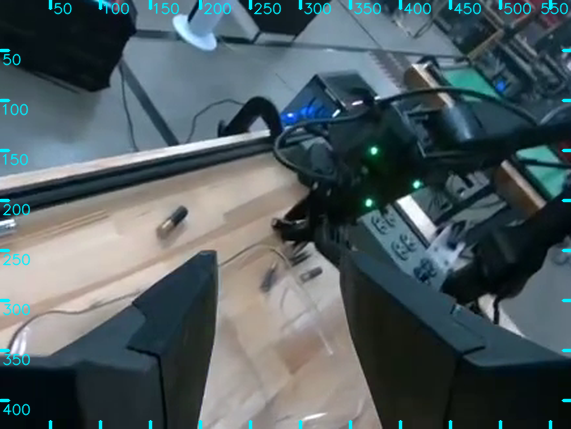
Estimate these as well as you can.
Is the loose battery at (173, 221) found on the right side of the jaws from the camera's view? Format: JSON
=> {"result": false}
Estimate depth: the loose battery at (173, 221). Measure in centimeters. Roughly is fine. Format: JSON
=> {"result_cm": 48}
